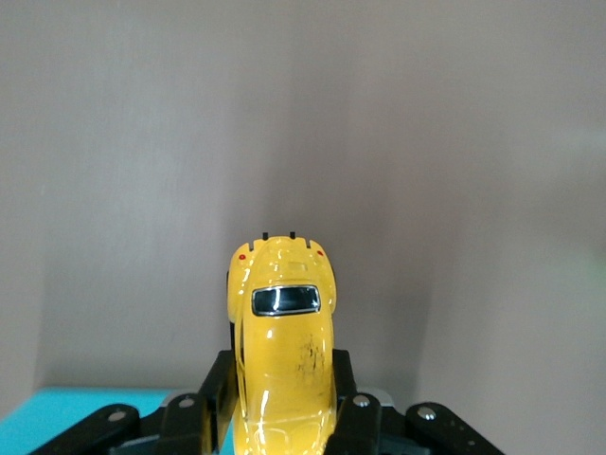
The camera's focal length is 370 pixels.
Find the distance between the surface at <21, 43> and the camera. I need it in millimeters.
258 millimeters
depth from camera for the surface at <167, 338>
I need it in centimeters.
30.5 centimeters
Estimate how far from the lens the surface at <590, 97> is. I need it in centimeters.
36.4 centimeters
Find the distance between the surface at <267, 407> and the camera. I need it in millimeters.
139 millimeters
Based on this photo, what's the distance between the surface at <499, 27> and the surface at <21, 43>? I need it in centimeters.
39.0 centimeters
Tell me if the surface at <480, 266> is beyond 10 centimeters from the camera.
yes
